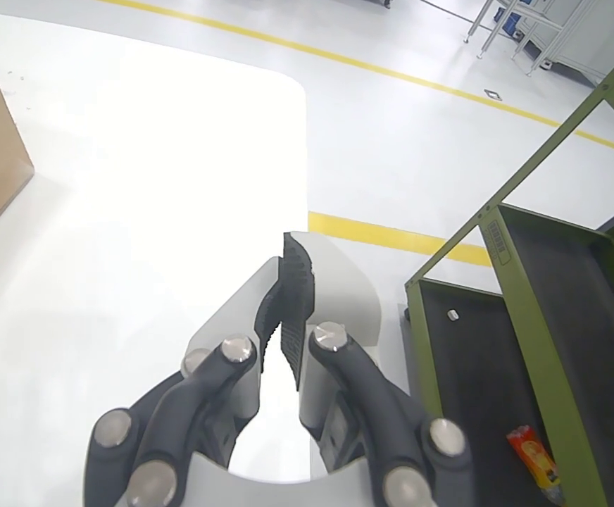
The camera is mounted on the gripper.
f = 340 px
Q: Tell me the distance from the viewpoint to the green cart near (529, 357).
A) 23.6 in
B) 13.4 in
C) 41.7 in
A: A
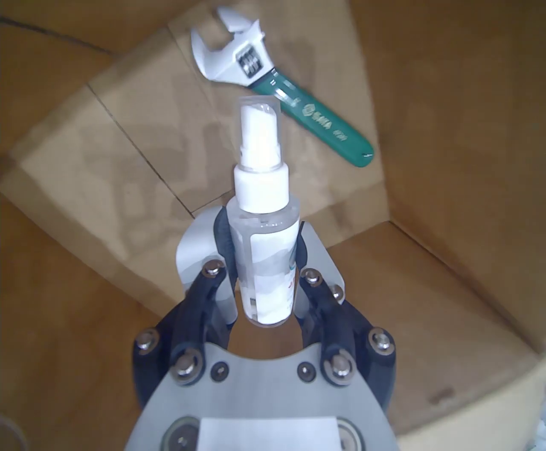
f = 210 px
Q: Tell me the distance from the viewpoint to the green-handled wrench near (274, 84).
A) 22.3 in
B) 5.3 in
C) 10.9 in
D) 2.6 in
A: B
